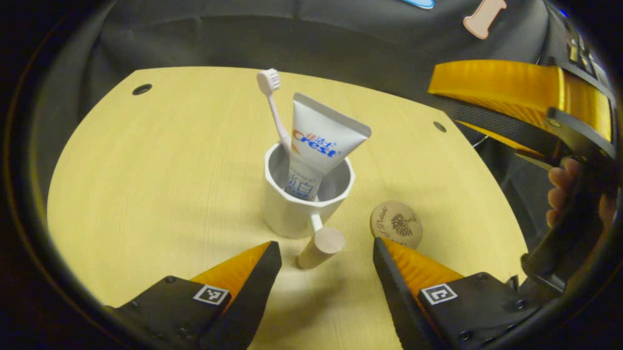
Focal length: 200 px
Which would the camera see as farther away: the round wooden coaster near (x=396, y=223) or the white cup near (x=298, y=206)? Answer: The round wooden coaster
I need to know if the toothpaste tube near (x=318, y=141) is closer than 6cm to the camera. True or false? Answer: False
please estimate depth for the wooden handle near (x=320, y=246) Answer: 13.9cm
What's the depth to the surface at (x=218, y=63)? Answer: 47.1cm
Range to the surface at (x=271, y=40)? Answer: 41.9cm
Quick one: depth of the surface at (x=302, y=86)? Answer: 49.2cm
